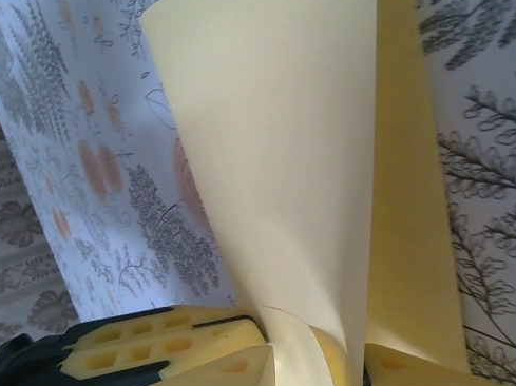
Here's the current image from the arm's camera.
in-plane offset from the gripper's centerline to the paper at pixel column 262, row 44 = 0.5 inches to the left, 2.5 inches up.
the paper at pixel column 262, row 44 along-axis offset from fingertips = 1.6 inches.
